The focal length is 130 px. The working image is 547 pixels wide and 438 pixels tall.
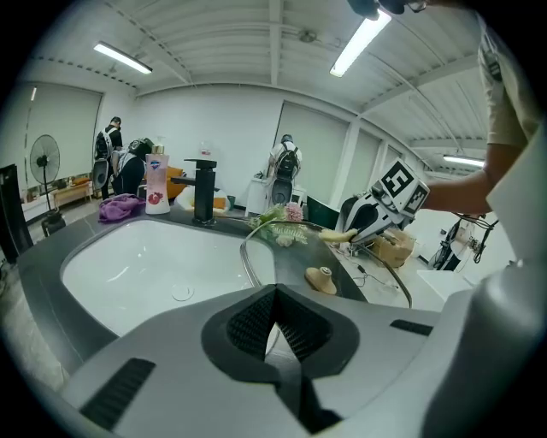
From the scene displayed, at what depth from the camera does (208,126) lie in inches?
89.28

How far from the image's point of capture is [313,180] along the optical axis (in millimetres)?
2902

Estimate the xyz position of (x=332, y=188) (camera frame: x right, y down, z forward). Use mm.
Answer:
(1444, -766, 2911)

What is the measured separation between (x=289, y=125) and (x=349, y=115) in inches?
56.53

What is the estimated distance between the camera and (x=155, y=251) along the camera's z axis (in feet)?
0.701

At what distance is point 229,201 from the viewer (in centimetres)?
248.0

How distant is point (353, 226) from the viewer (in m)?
0.277

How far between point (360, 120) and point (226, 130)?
3.050m

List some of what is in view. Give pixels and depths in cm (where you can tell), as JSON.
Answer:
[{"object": "black faucet", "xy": [202, 190], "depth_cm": 32.2}, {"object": "purple cloth", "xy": [119, 207]}, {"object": "pink bottle", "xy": [157, 185], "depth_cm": 30.1}]

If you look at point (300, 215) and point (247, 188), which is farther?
point (247, 188)

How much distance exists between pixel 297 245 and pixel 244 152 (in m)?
2.740

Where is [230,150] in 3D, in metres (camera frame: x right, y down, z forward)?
(-0.918, -1.503, 2.488)

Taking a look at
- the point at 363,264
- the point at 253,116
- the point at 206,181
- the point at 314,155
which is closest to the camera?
the point at 206,181

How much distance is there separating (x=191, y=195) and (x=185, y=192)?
0.118m

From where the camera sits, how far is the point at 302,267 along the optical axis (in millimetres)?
256

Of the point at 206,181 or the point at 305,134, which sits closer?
the point at 206,181

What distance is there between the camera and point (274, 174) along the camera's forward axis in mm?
1917

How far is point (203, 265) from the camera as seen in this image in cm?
22.4
